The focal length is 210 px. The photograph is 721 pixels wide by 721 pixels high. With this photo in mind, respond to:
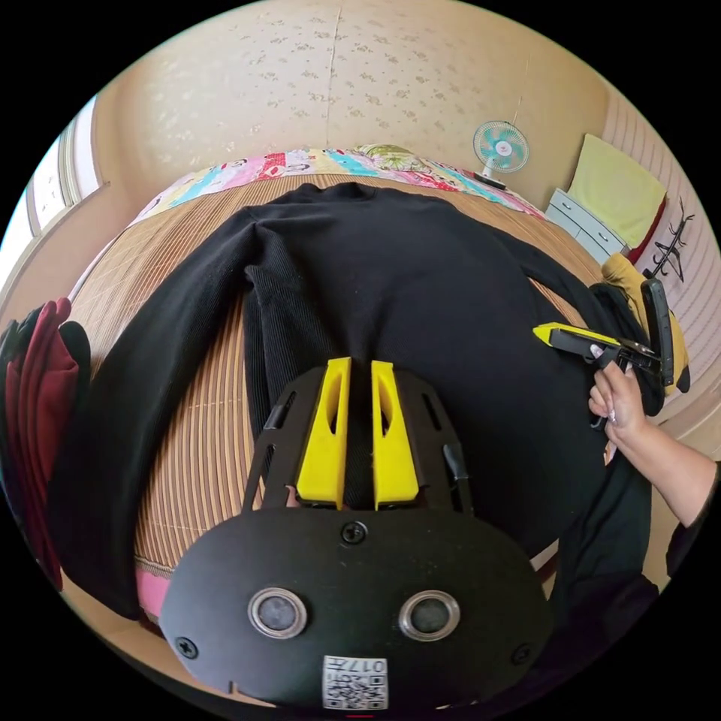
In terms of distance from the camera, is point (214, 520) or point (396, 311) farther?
point (396, 311)

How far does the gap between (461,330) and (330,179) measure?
84.7cm

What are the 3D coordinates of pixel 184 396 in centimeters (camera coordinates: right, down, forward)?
(-22.8, 3.5, 20.8)

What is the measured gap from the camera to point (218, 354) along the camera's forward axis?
24.0cm

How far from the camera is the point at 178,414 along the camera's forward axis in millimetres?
196

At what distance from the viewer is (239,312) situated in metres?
0.274

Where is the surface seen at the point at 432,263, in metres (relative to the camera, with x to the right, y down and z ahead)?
(0.121, -0.192, 0.347)

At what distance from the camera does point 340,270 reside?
1.058 ft

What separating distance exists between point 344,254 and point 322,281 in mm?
84

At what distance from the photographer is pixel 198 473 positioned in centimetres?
17.0

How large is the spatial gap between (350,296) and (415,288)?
0.107 metres

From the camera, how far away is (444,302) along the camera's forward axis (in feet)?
1.007

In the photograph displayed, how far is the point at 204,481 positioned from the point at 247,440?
70mm

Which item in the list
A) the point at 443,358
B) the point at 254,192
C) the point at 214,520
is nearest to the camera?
the point at 214,520

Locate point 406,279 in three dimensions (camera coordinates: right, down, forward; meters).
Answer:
(0.067, -0.145, 0.325)

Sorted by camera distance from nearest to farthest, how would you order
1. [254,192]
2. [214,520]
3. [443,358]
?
[214,520], [443,358], [254,192]

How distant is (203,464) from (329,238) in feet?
1.363

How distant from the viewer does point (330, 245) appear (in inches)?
13.86

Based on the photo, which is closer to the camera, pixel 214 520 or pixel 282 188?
pixel 214 520

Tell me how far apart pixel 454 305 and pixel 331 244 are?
0.247 m

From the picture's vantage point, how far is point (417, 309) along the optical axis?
0.970 feet

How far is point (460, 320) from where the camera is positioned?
0.290m
